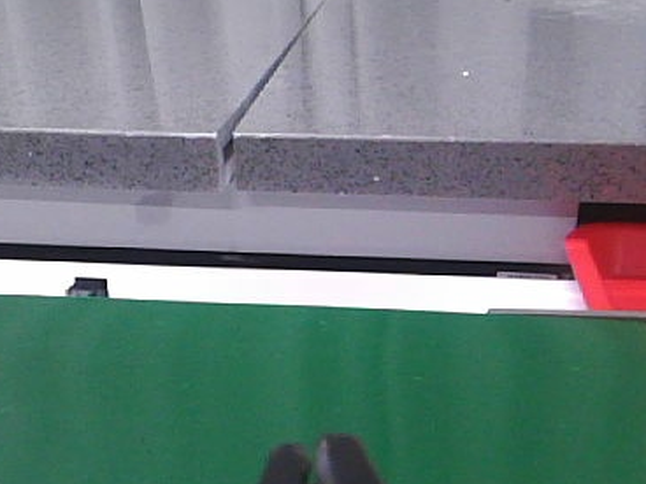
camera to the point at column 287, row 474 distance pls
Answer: 103 mm, roughly.
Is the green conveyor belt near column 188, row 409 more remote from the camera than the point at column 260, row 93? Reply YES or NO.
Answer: NO.
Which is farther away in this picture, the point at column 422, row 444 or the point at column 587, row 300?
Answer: The more distant is the point at column 587, row 300.
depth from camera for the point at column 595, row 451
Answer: Maybe 295 mm.
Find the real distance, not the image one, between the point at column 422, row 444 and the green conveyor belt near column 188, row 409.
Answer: Around 86 mm.
